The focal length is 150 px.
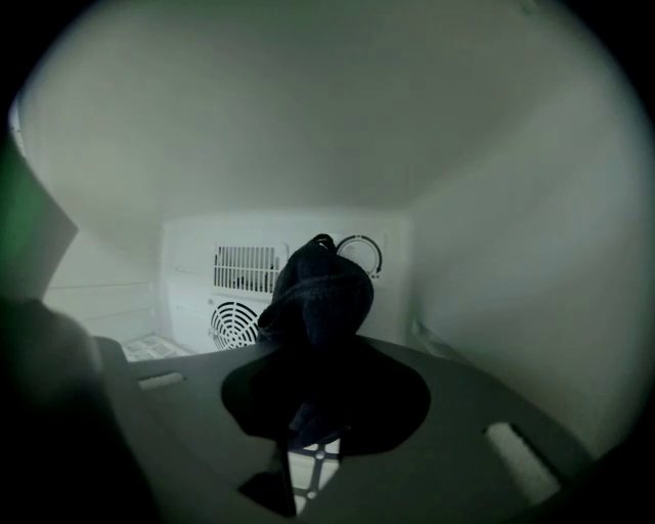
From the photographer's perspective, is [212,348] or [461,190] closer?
[461,190]

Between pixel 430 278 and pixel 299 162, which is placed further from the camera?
pixel 430 278

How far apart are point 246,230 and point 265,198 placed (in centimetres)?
4.6

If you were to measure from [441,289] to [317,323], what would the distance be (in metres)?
0.082

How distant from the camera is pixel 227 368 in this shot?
4.9cm

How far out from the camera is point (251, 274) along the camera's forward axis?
0.489 ft

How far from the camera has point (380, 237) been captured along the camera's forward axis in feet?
0.434

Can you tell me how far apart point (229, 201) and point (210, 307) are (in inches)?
4.98

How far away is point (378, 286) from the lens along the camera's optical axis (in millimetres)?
133

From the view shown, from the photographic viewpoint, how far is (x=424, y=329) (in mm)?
102

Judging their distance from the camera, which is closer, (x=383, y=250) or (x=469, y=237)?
(x=469, y=237)

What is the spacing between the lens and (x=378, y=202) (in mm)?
124

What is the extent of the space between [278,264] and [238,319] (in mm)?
74

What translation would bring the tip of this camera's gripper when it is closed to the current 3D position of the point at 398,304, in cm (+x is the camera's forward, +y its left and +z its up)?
(2.3, -6.9, 1.2)

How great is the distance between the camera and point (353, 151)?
69mm

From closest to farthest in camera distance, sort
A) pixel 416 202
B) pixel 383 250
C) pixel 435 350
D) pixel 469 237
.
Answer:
pixel 469 237 < pixel 435 350 < pixel 416 202 < pixel 383 250

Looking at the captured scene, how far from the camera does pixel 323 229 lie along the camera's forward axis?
0.139 m

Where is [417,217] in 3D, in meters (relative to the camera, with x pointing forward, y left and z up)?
(0.117, -0.073, 0.035)

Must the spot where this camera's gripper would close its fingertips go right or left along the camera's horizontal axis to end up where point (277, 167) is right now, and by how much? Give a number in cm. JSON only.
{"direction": "left", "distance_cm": 2.4}

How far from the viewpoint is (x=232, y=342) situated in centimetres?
14.3

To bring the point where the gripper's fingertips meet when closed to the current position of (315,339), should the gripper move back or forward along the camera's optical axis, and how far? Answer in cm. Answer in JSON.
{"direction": "back", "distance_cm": 2.0}

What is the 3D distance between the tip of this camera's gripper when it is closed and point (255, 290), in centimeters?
8.3

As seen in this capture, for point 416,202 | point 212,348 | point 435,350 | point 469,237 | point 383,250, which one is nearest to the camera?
point 469,237

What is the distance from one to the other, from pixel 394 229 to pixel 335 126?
0.099 m

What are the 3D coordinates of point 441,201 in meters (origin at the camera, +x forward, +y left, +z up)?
(0.083, -0.072, 0.037)

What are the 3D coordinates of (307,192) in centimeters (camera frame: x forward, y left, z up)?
(11.7, 1.8, 5.3)

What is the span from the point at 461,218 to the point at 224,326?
0.226 metres
